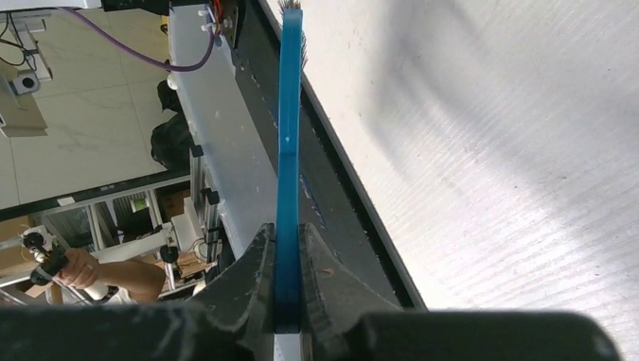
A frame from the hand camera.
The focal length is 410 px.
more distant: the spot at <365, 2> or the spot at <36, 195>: the spot at <36, 195>
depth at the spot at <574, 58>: 0.5 ft
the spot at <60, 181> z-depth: 8.2 ft
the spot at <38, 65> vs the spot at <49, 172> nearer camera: the spot at <38, 65>
